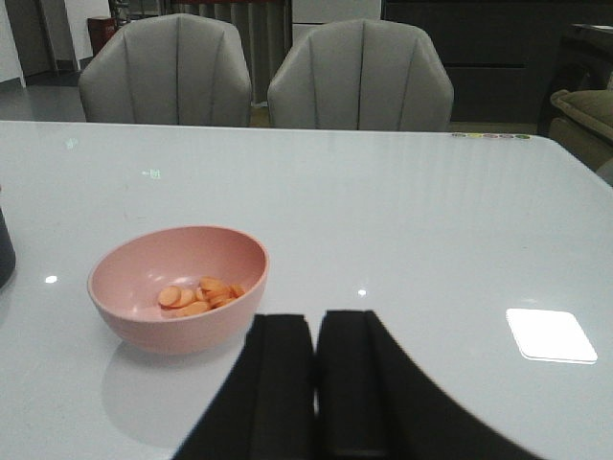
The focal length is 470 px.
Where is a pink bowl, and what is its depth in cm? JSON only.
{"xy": [126, 280], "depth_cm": 39.3}
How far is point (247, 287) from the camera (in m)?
0.408
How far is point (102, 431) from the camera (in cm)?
30.1
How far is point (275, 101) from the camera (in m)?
1.233
